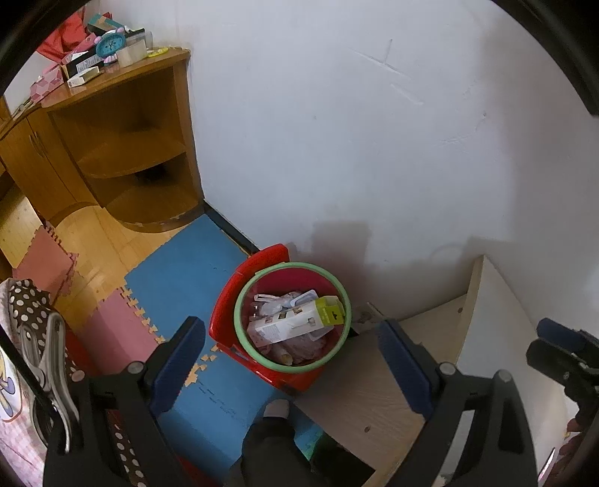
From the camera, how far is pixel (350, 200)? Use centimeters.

45.2 centimeters.

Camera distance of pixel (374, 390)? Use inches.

15.9 inches.

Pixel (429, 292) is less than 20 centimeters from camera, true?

No.

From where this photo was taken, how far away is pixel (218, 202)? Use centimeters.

90.9 centimeters.

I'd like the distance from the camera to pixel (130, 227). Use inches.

37.4 inches.

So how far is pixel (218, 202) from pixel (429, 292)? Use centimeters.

82.7 centimeters.

